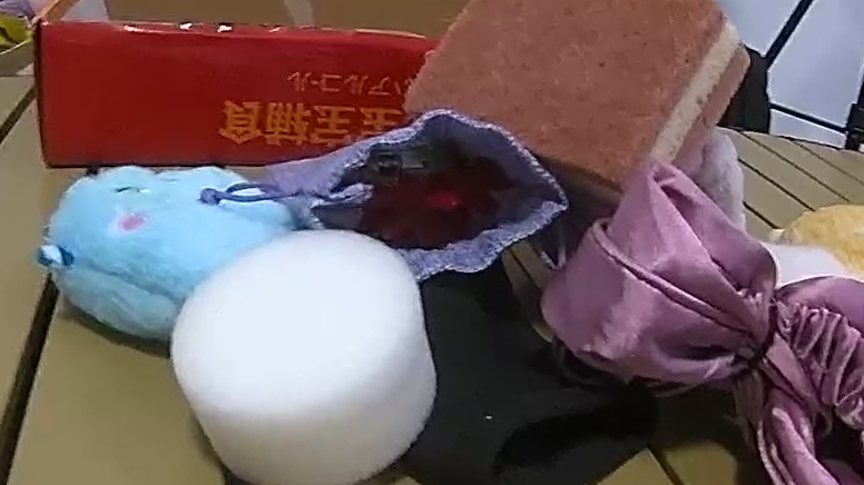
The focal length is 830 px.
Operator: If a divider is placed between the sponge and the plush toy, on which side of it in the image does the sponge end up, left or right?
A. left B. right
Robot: B. right
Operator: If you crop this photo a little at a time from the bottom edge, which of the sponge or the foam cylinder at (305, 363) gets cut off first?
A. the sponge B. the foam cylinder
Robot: B. the foam cylinder
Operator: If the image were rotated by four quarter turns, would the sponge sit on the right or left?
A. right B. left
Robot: A. right
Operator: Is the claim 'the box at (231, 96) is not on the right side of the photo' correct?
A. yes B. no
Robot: A. yes
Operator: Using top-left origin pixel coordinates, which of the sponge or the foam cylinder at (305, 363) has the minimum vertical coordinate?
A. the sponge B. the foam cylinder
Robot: A. the sponge
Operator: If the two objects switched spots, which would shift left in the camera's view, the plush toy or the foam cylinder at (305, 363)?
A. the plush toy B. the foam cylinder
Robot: B. the foam cylinder
